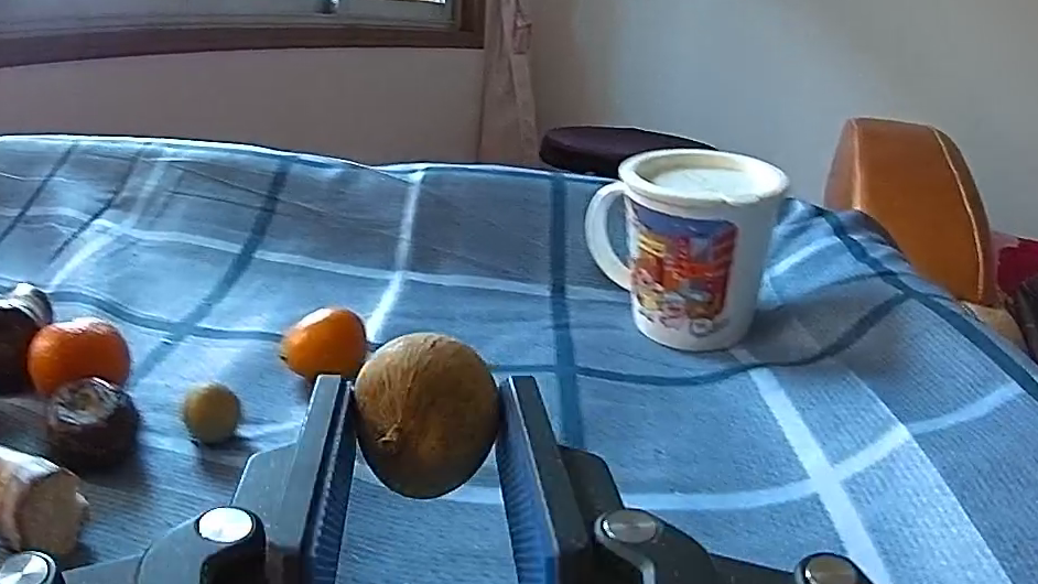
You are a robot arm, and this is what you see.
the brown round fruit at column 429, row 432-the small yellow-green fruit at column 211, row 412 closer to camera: brown round fruit
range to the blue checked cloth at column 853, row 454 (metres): 0.221
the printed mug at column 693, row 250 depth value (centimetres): 33.7
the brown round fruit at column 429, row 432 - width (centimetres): 2.4
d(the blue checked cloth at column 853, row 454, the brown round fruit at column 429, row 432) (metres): 0.217
